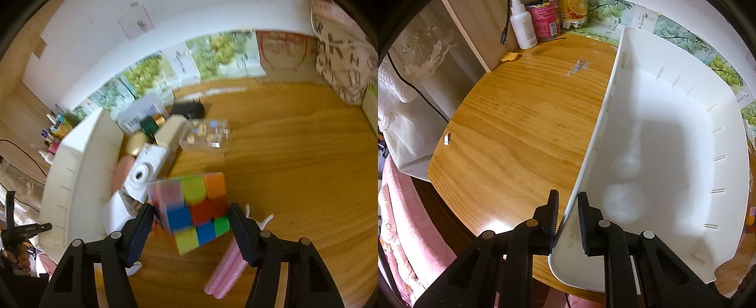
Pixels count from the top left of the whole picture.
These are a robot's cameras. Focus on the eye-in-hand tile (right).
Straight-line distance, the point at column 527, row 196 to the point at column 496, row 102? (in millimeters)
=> 154
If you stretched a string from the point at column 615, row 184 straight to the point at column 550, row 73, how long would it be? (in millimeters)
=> 193
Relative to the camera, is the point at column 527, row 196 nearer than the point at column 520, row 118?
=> Yep
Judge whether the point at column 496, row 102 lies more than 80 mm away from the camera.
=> Yep
